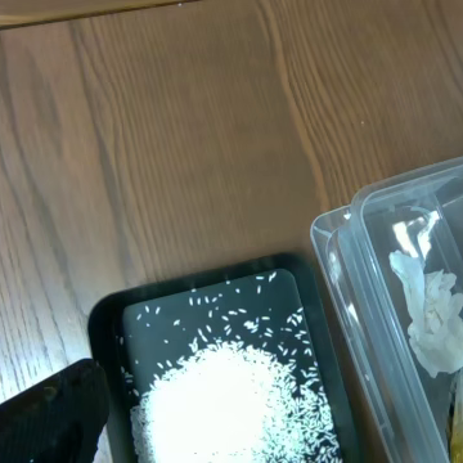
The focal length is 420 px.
Report fingertip-to-black tray located at x=113, y=323 range.
approximately 313 mm
